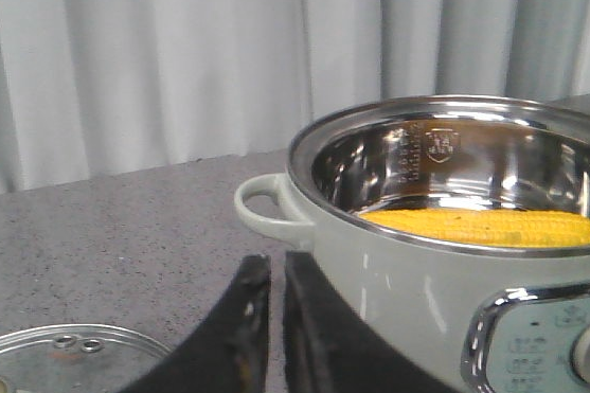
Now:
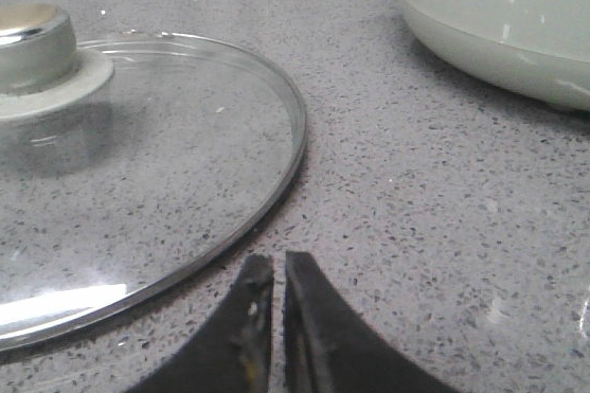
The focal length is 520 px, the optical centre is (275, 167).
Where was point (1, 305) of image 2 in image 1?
out of view
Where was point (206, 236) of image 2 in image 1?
out of view
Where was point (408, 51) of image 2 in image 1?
hidden
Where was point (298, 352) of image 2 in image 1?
on the gripper
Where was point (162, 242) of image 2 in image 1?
out of view
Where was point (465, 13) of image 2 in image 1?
hidden
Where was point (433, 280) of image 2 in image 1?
out of view
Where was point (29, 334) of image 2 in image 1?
out of view
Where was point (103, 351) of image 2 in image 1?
out of view
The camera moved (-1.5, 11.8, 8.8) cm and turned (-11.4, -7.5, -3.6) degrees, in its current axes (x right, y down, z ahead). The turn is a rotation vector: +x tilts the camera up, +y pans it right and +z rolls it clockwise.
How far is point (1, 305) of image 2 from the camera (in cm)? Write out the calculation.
In image 1: out of view, so can't triangulate
Estimated depth ≈ 17.9 cm
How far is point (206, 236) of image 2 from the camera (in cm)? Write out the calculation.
In image 1: out of view, so can't triangulate
Estimated depth ≈ 20.0 cm
